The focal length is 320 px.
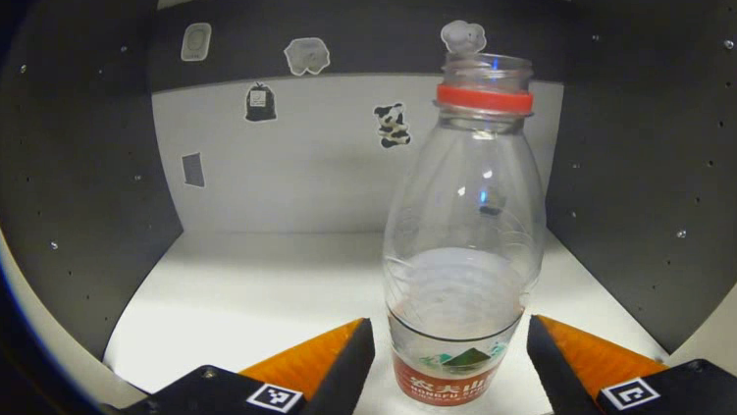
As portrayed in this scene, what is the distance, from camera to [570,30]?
0.770ft

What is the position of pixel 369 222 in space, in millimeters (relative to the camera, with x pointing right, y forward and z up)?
(1, 363, -19)

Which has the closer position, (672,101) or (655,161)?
(672,101)

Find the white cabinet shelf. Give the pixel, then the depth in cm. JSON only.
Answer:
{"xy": [254, 295], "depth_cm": 28.0}

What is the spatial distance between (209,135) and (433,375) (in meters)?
0.324

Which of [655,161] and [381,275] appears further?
[381,275]

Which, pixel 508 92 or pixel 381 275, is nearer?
pixel 508 92

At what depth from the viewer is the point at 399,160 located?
0.322m

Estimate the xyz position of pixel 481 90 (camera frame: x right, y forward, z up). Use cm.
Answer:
(3.2, 8.1, 3.8)

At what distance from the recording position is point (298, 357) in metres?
0.116

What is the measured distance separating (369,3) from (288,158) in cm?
19.5

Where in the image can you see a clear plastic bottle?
(462,227)

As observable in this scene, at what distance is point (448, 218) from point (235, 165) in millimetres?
295

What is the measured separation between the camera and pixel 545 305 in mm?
233

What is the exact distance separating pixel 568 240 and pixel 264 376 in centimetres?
33.2

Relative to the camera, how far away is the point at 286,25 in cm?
25.2

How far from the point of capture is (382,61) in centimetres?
27.1

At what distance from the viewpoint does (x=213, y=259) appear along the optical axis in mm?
332

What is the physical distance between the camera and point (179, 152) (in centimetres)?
31.8
